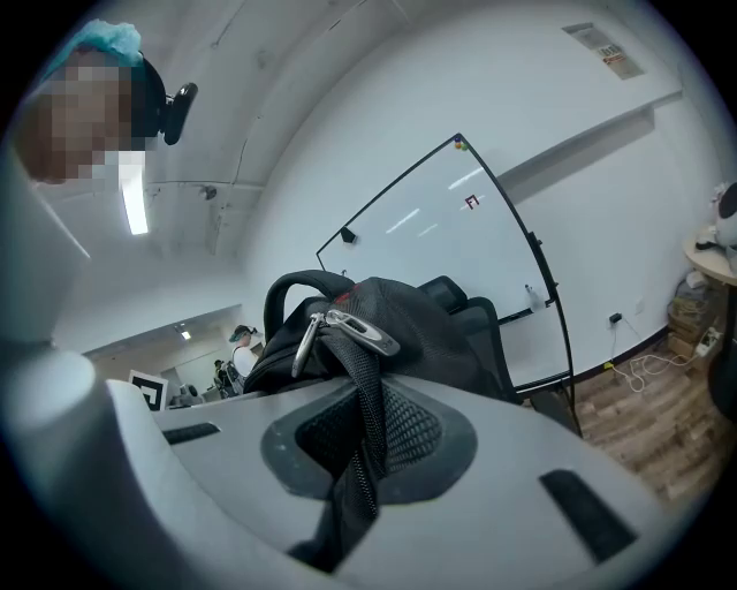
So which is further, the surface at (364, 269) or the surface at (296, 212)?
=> the surface at (296, 212)
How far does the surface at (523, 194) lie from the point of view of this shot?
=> about 73 centimeters
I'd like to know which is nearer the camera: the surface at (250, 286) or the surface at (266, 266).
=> the surface at (266, 266)
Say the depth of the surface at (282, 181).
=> about 163 centimeters
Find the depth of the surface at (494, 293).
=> about 72 centimeters
